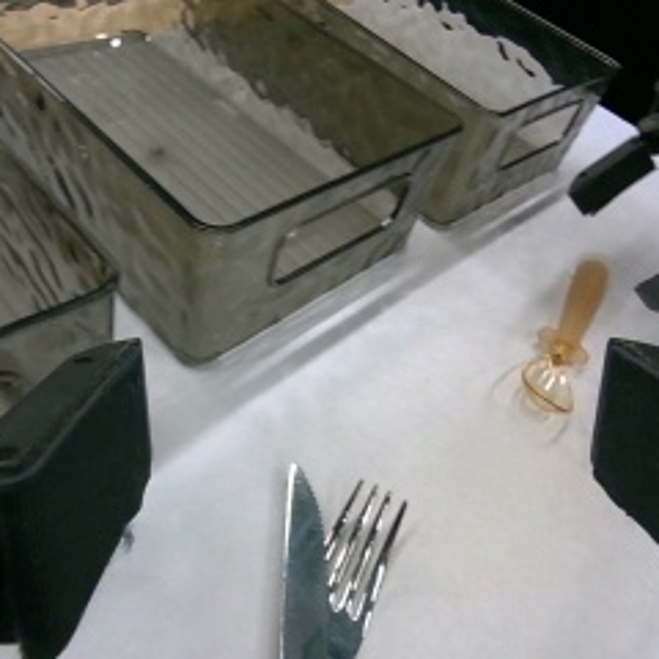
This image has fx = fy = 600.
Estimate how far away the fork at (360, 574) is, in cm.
20.7
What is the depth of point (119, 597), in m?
0.18
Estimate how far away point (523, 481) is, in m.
0.25
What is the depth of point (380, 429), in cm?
24.9
